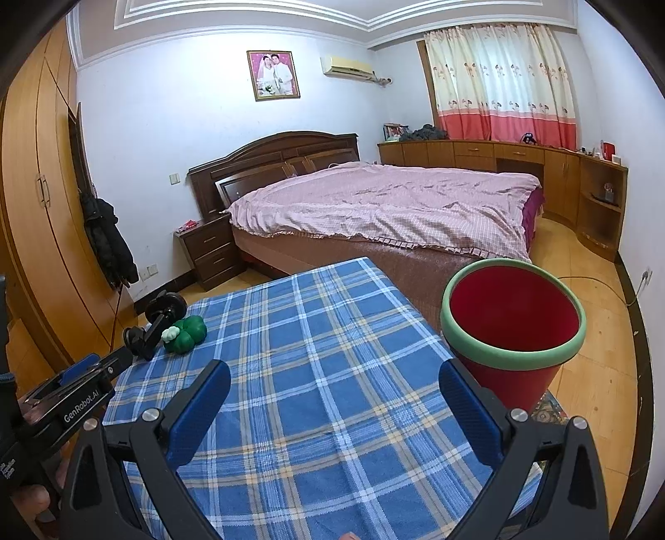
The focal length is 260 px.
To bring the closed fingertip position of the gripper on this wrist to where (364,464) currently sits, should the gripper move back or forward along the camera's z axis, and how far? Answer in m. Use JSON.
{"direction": "forward", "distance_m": 0.070}

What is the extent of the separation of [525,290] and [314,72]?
322.3 cm

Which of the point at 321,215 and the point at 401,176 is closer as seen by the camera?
the point at 321,215

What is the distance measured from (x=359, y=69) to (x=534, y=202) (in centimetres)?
277.2

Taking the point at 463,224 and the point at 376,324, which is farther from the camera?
the point at 463,224

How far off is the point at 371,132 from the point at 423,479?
3805 mm

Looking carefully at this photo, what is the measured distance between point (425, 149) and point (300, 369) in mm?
3325

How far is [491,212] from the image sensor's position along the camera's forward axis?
2.420 feet

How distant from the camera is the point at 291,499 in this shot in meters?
0.175

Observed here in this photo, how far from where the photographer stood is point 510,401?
0.912ft

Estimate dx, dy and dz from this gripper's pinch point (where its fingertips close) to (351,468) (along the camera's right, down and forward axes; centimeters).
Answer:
(1.6, 13.3, 6.8)

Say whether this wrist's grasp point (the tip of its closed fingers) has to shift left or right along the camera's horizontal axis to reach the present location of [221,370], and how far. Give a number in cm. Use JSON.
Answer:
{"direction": "left", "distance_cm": 5.1}

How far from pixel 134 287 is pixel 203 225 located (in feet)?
2.881

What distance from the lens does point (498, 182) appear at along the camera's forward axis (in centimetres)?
127.8

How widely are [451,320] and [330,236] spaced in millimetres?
833

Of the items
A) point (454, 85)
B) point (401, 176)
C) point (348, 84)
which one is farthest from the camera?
point (348, 84)

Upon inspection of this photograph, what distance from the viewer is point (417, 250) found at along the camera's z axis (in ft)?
2.658

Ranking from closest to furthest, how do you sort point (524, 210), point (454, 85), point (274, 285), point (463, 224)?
point (274, 285) < point (463, 224) < point (524, 210) < point (454, 85)

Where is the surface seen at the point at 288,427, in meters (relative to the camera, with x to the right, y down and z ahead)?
(-0.050, 0.153, 0.250)

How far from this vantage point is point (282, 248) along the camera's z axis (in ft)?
4.718

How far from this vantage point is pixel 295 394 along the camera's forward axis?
290mm

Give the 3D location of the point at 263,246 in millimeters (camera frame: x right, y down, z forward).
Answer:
(-459, -279, 1608)

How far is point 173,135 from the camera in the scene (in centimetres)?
158.4

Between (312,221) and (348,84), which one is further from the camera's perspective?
(348,84)

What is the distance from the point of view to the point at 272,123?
2.173 meters

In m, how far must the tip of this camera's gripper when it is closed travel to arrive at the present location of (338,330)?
0.252

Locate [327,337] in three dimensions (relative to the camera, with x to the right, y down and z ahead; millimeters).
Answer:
(-9, 72, 370)
